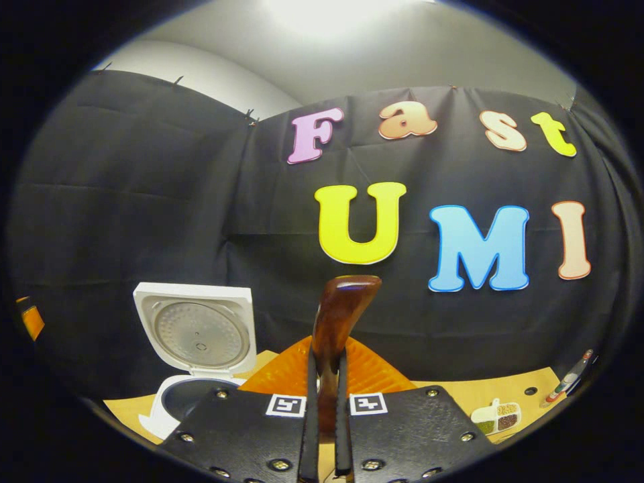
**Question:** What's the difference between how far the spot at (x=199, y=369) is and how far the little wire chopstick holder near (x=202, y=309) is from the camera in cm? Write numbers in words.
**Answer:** not found

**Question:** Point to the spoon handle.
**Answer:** (x=337, y=322)

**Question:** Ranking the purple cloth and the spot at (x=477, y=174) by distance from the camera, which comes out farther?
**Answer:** no purple cloth in this image

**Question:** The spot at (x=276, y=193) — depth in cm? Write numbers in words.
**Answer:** ninety centimetres

